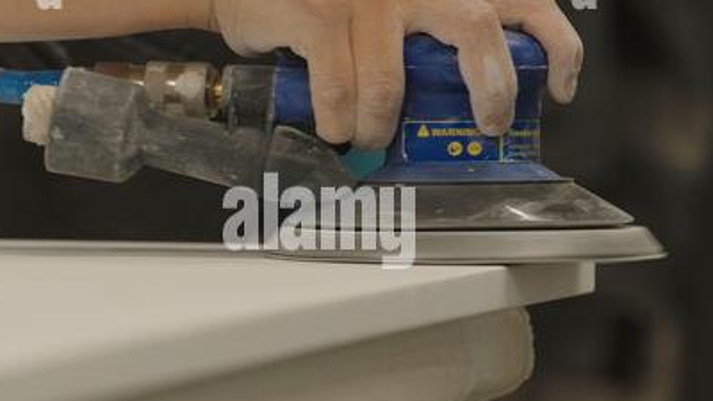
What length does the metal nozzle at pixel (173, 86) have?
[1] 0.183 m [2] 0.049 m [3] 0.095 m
[2] 0.049 m

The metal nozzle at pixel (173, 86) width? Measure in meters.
0.020 m

